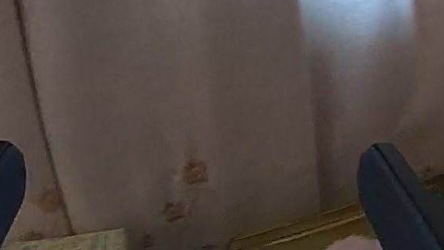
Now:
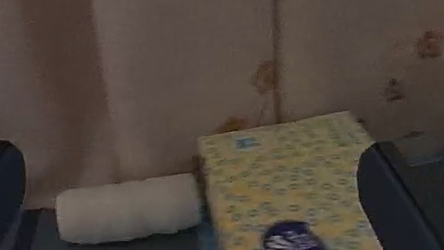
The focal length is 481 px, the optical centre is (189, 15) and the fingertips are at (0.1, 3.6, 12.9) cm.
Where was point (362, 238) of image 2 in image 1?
out of view
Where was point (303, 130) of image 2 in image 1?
[73, 241]
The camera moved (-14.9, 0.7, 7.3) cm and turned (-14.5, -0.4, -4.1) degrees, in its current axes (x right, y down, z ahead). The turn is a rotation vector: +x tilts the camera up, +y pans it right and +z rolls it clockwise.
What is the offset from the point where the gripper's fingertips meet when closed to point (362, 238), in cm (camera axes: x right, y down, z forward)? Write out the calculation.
In image 1: out of view, so can't triangulate
Depth ~ 16.7 cm
Right of the camera ~ 6.9 cm
Down from the camera ~ 8.8 cm
Offset = (right, down, depth) - fingertips = (6.9, 8.8, 16.7) - (0.1, 3.6, 12.9) = (6.8, 5.2, 3.8) cm
Between the fingers? no
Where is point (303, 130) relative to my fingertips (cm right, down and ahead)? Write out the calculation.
In image 1: (73, 241)
Lens distortion: too large to triangulate
Depth ~ 25.5 cm
Right of the camera ~ 6.3 cm
Down from the camera ~ 6.3 cm
Offset = (right, down, depth) - fingertips = (6.3, 6.3, 25.5) - (0.1, 3.6, 12.9) = (6.2, 2.7, 12.6) cm
Between the fingers? no
